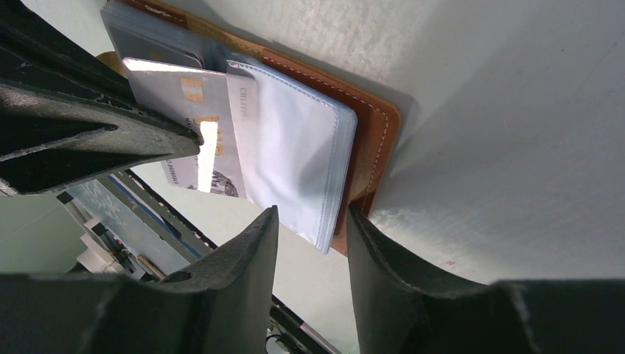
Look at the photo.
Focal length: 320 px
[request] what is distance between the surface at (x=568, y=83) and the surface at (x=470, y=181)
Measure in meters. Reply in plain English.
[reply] The surface at (x=568, y=83) and the surface at (x=470, y=181) are 0.041 meters apart.
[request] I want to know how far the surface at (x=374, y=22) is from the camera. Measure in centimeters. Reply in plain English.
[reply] The camera sees the surface at (x=374, y=22) at a depth of 9.1 centimeters.
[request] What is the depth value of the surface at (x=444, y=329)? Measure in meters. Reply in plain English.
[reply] Seen from the camera, the surface at (x=444, y=329) lies at a depth of 0.049 meters.
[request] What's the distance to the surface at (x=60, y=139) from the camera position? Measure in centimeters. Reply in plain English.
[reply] Looking through the camera, the surface at (x=60, y=139) is about 13.1 centimeters away.
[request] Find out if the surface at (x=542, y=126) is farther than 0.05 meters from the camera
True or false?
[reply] True.
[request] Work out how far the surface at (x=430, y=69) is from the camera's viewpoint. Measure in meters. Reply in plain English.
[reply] In camera coordinates, the surface at (x=430, y=69) has a depth of 0.090 meters.
